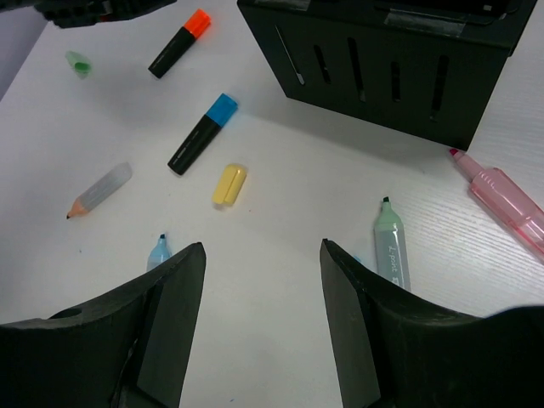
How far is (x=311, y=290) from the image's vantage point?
30.0cm

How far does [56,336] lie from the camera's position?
49mm

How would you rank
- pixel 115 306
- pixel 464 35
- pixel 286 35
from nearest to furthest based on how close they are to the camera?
pixel 115 306
pixel 464 35
pixel 286 35

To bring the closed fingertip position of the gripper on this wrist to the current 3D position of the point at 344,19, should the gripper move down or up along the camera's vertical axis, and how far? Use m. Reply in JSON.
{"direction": "up", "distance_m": 0.141}

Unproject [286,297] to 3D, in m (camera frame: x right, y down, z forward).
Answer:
(0.012, 0.082, 0.306)

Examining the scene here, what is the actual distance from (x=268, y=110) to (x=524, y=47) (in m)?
0.245

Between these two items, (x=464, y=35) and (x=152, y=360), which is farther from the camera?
(x=464, y=35)

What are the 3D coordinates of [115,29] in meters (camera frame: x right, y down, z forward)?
(-0.244, -0.273, 0.512)

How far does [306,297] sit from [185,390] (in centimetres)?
14.4

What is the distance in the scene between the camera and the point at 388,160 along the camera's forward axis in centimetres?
31.1

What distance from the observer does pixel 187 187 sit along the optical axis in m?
0.379

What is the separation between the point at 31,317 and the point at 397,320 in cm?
47.8

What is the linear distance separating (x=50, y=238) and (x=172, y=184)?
0.189 metres

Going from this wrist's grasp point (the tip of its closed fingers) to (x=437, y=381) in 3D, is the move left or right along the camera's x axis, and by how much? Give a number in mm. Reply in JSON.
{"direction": "right", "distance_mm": 31}

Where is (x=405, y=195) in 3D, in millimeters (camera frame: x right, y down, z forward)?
(116, -9, 296)

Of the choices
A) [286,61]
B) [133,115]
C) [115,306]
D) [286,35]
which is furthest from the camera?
[133,115]

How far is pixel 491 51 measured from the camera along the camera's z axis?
18.4 cm

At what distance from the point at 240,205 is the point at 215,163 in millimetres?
61

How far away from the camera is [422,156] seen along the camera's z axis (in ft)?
0.988

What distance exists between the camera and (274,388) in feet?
0.939

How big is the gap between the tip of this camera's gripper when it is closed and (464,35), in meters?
0.164

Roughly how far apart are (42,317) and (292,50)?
409mm

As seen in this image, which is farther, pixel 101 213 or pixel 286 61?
pixel 101 213

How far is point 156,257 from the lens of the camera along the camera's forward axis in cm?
35.2

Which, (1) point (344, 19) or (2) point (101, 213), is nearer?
(1) point (344, 19)

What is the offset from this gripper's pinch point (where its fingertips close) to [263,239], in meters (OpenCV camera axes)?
(-0.004, 0.013, 0.180)

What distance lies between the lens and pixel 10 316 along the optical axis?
41.4cm
